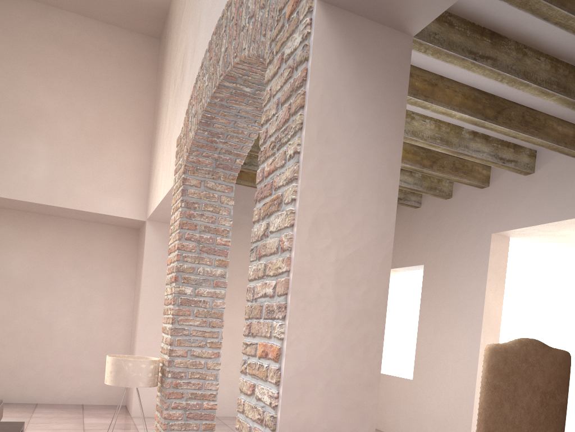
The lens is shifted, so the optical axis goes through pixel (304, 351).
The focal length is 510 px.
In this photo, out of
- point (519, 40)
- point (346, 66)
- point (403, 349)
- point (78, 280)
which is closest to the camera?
point (346, 66)

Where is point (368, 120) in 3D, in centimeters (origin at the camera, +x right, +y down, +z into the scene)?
(22, -81, 178)

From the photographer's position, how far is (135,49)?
18.5 feet

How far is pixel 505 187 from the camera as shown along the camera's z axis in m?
4.74

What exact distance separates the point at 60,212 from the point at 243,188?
2.10 meters

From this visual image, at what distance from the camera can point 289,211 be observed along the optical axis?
1723mm

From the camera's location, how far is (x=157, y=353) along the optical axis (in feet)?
19.3

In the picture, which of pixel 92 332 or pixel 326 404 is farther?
pixel 92 332

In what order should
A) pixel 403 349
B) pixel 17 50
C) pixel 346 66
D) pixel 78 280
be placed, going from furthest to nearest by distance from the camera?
pixel 403 349
pixel 78 280
pixel 17 50
pixel 346 66

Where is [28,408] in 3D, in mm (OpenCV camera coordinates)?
(-3136, 634, 5787)

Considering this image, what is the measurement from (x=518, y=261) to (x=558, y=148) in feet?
15.4

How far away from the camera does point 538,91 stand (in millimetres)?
3044

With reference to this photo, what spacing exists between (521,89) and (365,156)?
1879mm

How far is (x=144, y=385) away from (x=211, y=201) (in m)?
1.45

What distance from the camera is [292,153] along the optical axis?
1735 millimetres

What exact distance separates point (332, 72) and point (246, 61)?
3.03 ft

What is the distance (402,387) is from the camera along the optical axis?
237 inches

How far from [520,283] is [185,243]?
20.5 ft

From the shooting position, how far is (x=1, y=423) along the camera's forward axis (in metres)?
3.43

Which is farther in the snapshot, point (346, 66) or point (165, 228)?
point (165, 228)

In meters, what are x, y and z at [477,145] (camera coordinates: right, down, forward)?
(1.41, -1.69, 4.17)

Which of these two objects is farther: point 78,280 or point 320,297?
point 78,280

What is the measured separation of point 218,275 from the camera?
384cm
